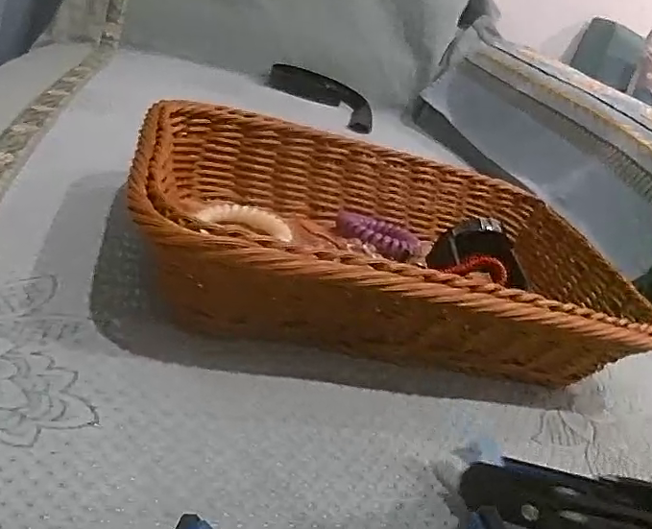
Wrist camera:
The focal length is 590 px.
Q1. Is it the point at <120, 371> or the bedspread at <7, 474> that's farther from the camera?
A1. The point at <120, 371> sits farther back.

Q2. what depth is the point at <288, 193> at
Give it in centimetres.
A2. Depth: 38.6 cm.

Q3. Can you tell how far the point at <251, 245> is from the camera? Give it in centimetres.
A3. It's about 21.1 cm away.

Q4. Find the real distance, not the image one, between the bedspread at <7, 474> and the point at <590, 252>. Give it in centimetres.
A4. The distance is about 35.3 cm.

